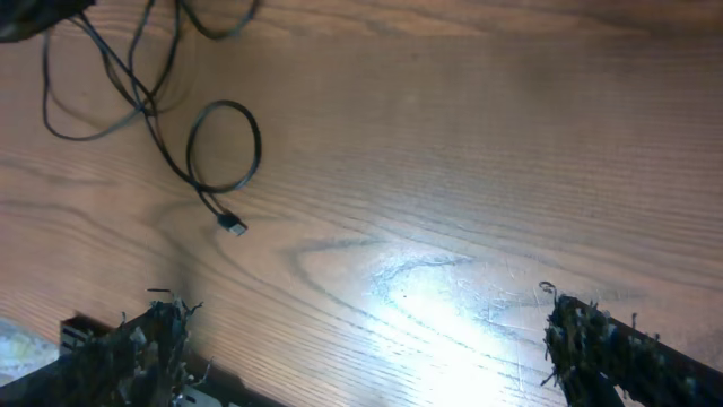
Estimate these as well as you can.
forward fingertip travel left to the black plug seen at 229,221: 284 mm
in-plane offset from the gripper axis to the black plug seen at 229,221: left by 142 mm, then down by 115 mm
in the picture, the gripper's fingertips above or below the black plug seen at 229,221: below
